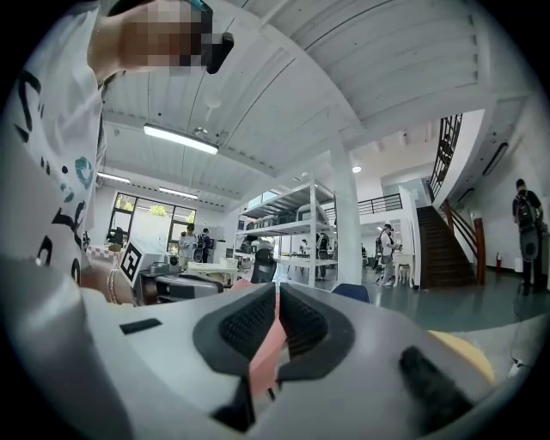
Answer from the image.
<question>In the actual world, point <223, 268> is how far from point <381, 143>? Use cm. A rough figure will do. Write numbers in words.</question>
<answer>Seven hundred twenty-eight centimetres</answer>
<question>between point <235, 144> and point <247, 161> which is further from camera</question>
<answer>Point <247, 161></answer>
<question>Is point <268, 100> less than 87 centimetres out from the lens?</question>
<answer>Nope</answer>
<question>the camera and point <381, 143> more than 300 centimetres apart?</question>
<answer>Yep</answer>
<question>Depth difference? point <195, 157> vs. point <223, 268>. Use cm. A rough figure will do. Write numbers in words.</question>
<answer>Thirty-seven centimetres</answer>
